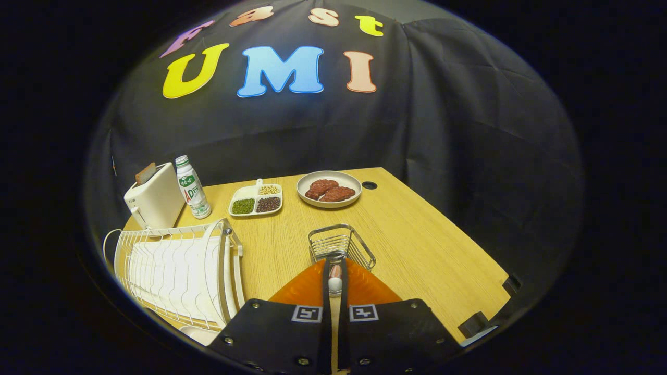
the spot at pixel (475, 166) vs the wooden table at (417, 234), which is further away the spot at pixel (475, 166)
Does the spot at pixel (380, 242) appear closer to the camera than the spot at pixel (353, 150) in this picture? yes
Does the spot at pixel (454, 195) lie beyond 2000 millimetres of the camera? no
Estimate the distance between the camera and the spot at pixel (345, 96). Measure in mm. 607 millimetres
What distance is the spot at pixel (469, 148) from the camera at? Measure in mm. 550 millimetres
Guess how far the spot at pixel (228, 146) is from the lens. Measure in mm. 537 millimetres
